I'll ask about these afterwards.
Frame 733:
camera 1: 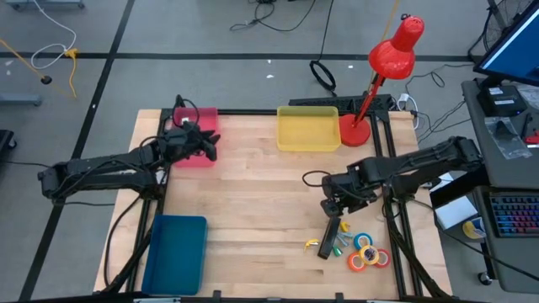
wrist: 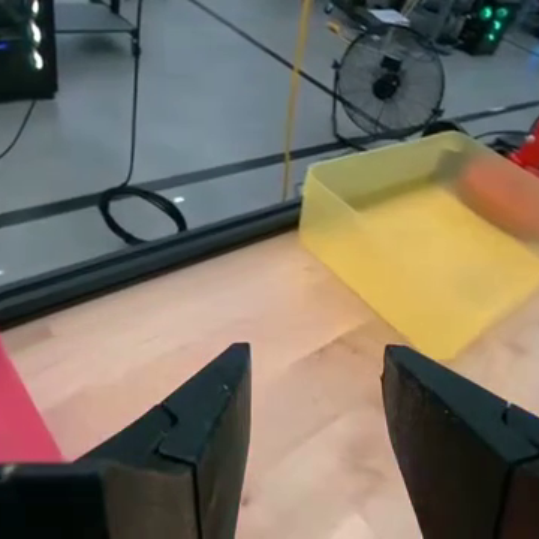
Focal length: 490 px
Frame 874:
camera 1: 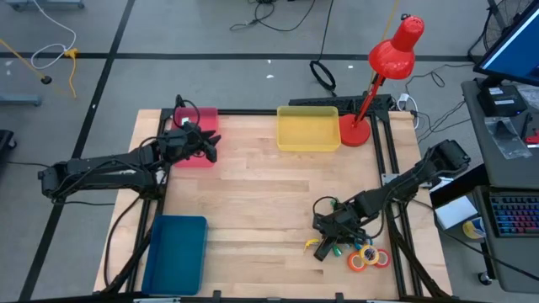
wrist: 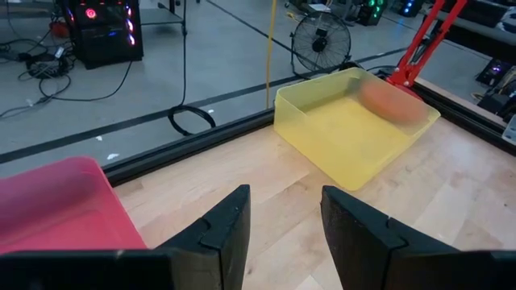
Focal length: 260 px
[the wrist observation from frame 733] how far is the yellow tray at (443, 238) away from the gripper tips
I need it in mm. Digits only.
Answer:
426
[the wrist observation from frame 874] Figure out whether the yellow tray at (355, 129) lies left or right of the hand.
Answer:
right
